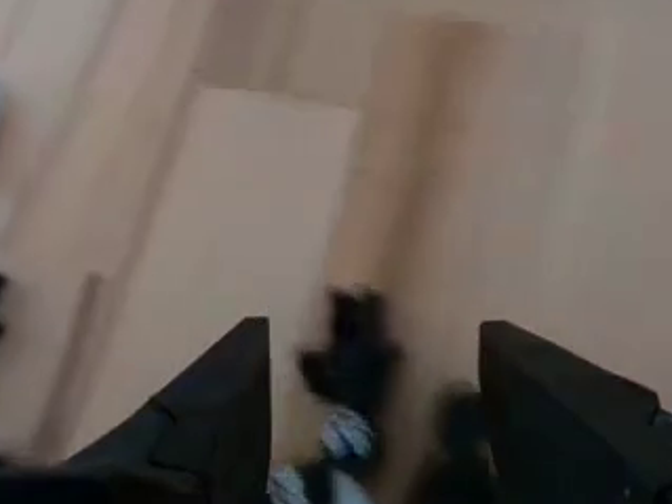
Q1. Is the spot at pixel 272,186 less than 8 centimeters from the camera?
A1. no

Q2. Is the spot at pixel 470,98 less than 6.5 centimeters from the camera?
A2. no

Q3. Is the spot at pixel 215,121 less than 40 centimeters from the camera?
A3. yes

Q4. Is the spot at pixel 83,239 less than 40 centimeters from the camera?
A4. yes

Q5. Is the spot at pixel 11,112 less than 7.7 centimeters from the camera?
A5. no

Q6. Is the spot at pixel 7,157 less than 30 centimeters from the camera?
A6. yes

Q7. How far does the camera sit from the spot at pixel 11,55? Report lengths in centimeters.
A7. 17.9 centimeters

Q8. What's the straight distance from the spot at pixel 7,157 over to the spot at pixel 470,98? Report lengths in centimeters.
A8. 11.5 centimeters

